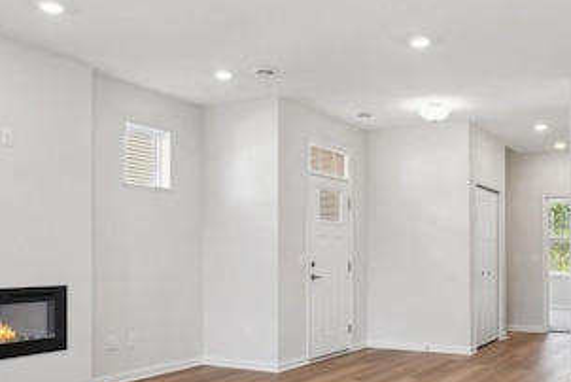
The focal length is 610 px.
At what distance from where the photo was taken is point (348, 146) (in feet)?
24.6

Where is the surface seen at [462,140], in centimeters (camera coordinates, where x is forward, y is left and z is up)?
(727, -212, 59)

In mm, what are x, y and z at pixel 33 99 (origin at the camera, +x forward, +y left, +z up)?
(5023, 1901, 673)

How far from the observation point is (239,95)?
6.34 metres

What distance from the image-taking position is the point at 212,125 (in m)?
6.78

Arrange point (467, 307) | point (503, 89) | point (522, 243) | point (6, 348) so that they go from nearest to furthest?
point (6, 348), point (503, 89), point (467, 307), point (522, 243)

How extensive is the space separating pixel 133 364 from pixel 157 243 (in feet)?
3.88

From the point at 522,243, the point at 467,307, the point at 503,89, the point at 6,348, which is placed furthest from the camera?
the point at 522,243

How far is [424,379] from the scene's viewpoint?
217 inches

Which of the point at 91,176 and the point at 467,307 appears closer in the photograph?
the point at 91,176

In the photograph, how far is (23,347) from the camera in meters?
4.78

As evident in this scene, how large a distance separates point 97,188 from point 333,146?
2753mm

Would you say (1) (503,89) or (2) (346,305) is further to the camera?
(2) (346,305)

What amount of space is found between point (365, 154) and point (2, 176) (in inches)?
174

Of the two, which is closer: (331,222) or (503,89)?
(503,89)

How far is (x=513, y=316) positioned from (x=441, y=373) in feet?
12.7

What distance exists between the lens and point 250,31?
180 inches

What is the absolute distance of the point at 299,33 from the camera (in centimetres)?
457

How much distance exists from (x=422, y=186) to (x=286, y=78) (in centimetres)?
260

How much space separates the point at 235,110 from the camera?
662 cm

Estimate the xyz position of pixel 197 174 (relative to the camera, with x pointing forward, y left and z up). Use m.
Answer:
(6.72, 0.91, 0.15)

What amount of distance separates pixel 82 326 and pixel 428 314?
3.98 meters

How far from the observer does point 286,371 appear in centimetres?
601
